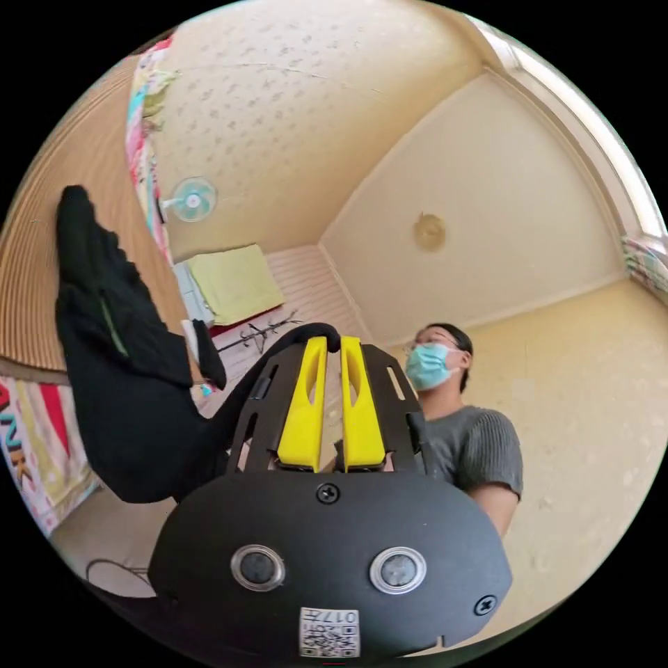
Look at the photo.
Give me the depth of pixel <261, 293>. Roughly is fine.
About 3.3 m
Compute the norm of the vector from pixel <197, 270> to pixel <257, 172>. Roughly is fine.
About 1.7 m
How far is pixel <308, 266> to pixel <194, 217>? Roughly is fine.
About 2.9 m
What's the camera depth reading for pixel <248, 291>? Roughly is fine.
About 3.1 m
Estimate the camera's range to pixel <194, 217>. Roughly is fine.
About 1.5 m
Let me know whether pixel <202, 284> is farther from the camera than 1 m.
Yes
